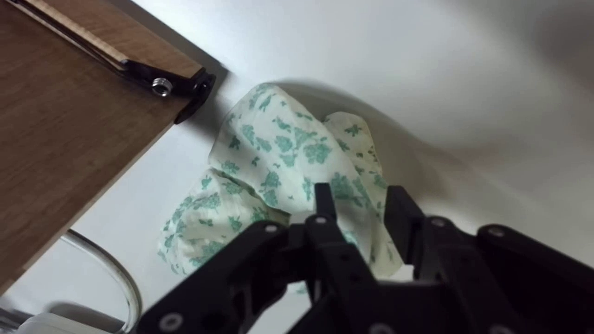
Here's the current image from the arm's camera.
<question>Give me the range from the camera to the board at (69,125).</question>
<answer>175 mm</answer>
<question>Give me the range from the camera to the cloth at (287,144).</question>
<answer>224 mm</answer>
<question>Give me the range from the camera to the spot at pixel (435,31).</question>
<answer>239 mm</answer>
<question>Give me the range from the camera to the spot at pixel (185,289).</question>
<answer>89 mm</answer>
